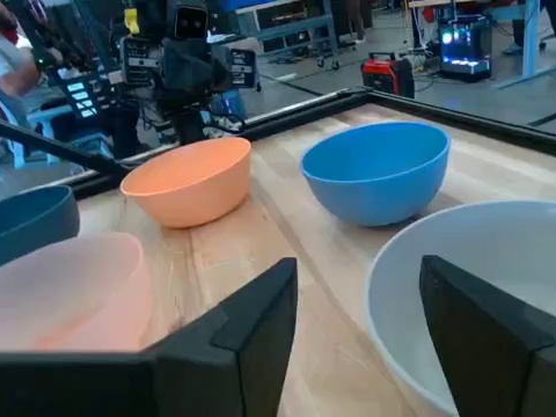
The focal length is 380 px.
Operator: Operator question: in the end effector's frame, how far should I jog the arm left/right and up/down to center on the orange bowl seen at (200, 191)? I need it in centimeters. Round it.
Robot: Left 16 centimeters / down 8 centimeters
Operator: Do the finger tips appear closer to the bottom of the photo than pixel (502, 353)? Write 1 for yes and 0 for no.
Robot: 0
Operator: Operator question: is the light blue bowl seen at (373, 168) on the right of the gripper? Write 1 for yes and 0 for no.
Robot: 1
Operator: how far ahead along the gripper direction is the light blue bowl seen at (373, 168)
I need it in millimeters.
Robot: Roughly 339 millimeters
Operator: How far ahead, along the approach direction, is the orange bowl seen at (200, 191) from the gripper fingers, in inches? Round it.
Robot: Roughly 12 inches
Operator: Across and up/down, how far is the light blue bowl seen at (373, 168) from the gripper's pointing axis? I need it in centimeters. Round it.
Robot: Right 4 centimeters / down 6 centimeters
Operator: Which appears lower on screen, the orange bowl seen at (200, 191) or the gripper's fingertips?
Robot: The gripper's fingertips
